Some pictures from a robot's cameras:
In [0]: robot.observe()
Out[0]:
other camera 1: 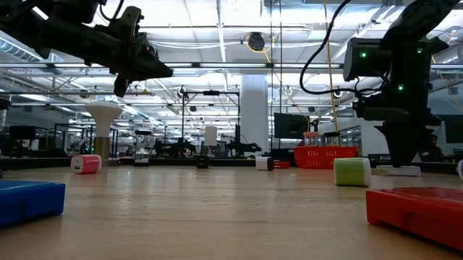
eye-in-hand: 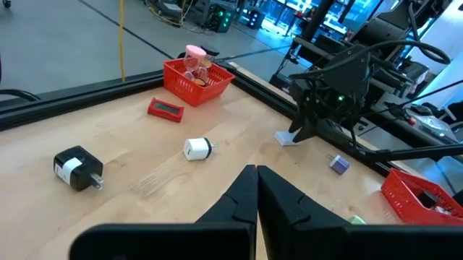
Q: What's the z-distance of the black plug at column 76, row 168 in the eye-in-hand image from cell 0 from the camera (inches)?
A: around 9.7 inches
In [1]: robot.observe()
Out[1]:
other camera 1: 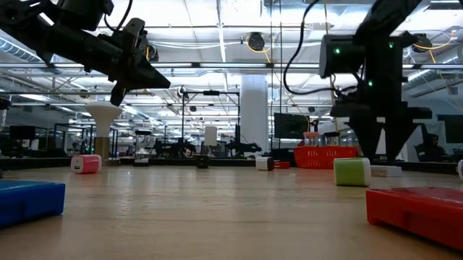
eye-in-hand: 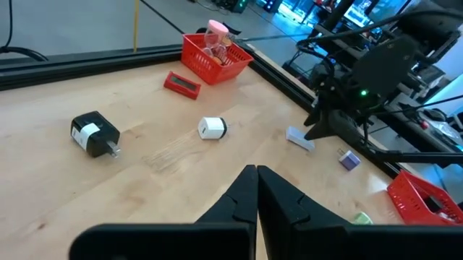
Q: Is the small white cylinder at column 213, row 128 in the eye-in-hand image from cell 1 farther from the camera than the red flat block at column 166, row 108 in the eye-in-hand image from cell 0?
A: no
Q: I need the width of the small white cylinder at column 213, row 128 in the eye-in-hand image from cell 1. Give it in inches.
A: around 1.8 inches
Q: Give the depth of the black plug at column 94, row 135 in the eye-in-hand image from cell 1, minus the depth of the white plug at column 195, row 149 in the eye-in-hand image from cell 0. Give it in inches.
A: -4.6 inches
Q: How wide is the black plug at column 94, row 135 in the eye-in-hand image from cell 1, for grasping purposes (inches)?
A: around 1.5 inches
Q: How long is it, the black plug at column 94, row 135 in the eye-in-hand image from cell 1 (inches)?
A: around 2.2 inches
